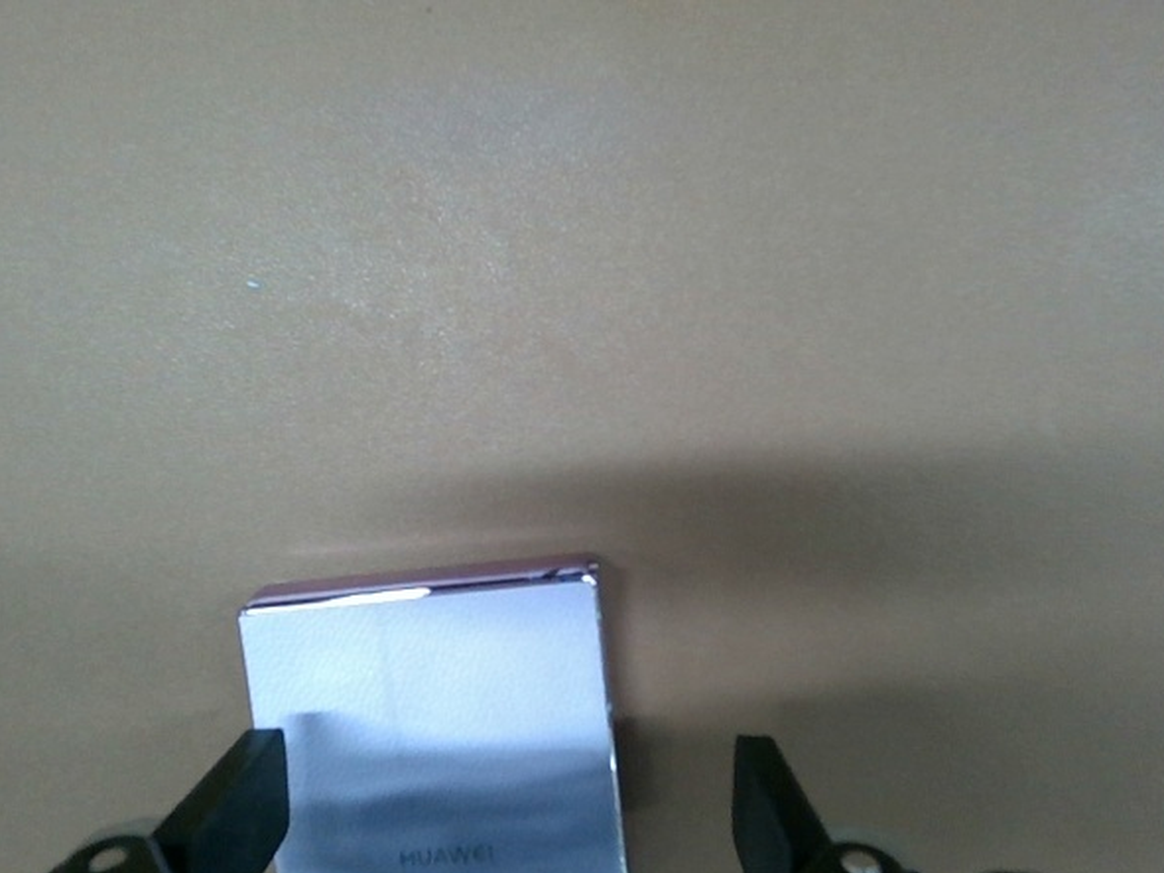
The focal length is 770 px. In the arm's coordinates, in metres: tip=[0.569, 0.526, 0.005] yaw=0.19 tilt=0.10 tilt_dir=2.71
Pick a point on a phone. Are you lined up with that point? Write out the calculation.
Phone: pixel (436, 769)
Where the gripper would land: (518, 753)
Offset right in the picture ≈ -0.016 m
Offset up in the picture ≈ 0.000 m
Picture right, in the arm's axes = (cos(yaw), sin(yaw)) = (cos(0.19), sin(0.19)) = (0.982, 0.189)
Picture up, in the arm's axes = (-sin(yaw), cos(yaw)) = (-0.189, 0.982)
Move = offset right × picture right + offset up × picture up = -0.016 × (0.982, 0.189) + 0.000 × (-0.189, 0.982) = (-0.016, -0.003) m
Target = tip + move = (0.569, 0.526) + (-0.016, -0.003) = (0.553, 0.523) m
Length of the move = √((-0.016)² + (-0.003)²) = 0.016 m
Lined up (within 0.02 m)? 0.016 < 0.02, so yes
